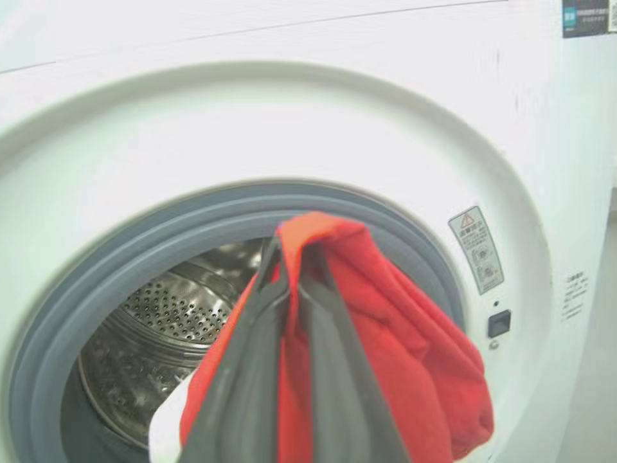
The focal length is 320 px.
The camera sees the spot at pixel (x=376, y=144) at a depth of 0.195 m.
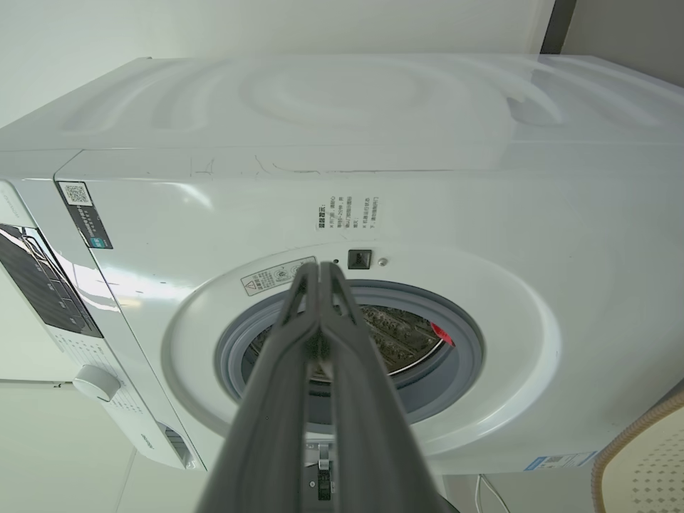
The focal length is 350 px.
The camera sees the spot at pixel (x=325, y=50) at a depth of 0.741 m.
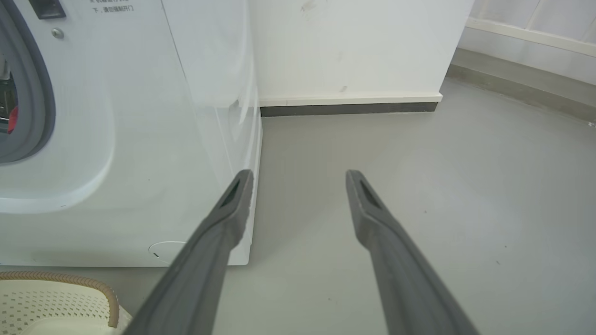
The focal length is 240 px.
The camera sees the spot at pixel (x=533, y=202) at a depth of 0.619 m.
